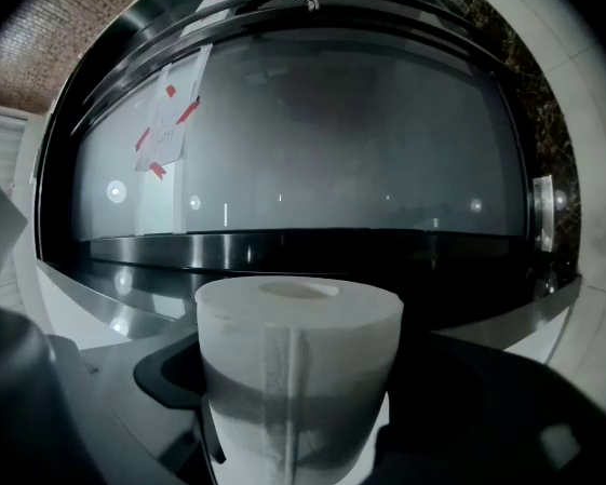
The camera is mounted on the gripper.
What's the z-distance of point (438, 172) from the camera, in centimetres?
32.6 cm
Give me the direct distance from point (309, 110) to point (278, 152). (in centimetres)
13.3 cm
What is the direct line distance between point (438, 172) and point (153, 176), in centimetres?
79.3 cm
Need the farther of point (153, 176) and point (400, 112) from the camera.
Point (153, 176)
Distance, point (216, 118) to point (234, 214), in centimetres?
28.0 cm
